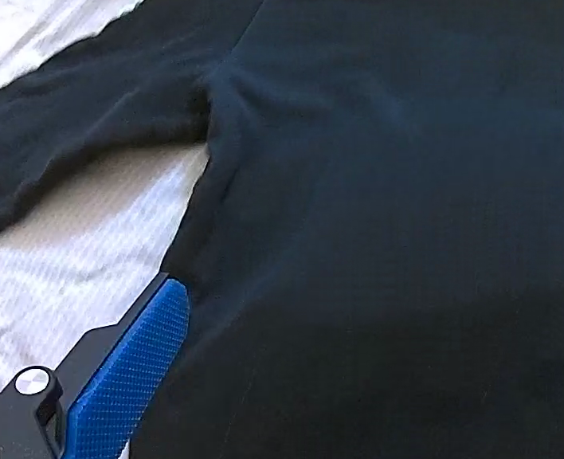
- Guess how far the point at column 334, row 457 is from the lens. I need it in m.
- Roughly 0.180 meters
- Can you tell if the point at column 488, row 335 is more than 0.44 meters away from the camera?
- No
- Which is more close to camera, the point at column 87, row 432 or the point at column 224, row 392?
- The point at column 87, row 432
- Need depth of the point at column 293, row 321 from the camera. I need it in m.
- Roughly 0.199 meters
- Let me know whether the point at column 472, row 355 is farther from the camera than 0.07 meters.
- Yes
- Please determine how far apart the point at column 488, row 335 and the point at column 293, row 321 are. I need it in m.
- Roughly 0.078 meters
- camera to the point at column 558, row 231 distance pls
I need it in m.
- Roughly 0.191 meters
